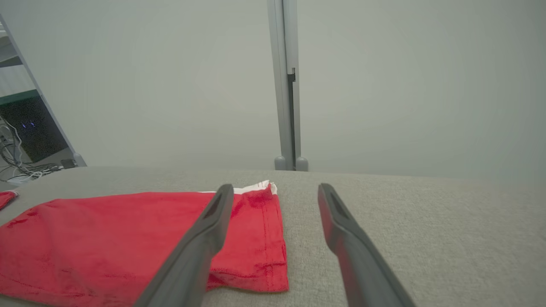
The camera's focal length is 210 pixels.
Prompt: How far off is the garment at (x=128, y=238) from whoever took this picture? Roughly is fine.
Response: It's 21 cm away.

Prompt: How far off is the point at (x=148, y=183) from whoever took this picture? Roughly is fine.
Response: It's 37 cm away.

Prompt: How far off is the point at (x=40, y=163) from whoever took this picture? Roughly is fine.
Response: It's 157 cm away.

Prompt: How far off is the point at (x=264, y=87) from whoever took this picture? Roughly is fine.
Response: It's 61 cm away.

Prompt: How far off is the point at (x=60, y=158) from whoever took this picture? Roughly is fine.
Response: It's 160 cm away.

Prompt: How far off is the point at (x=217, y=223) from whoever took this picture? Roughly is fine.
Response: It's 8 cm away.

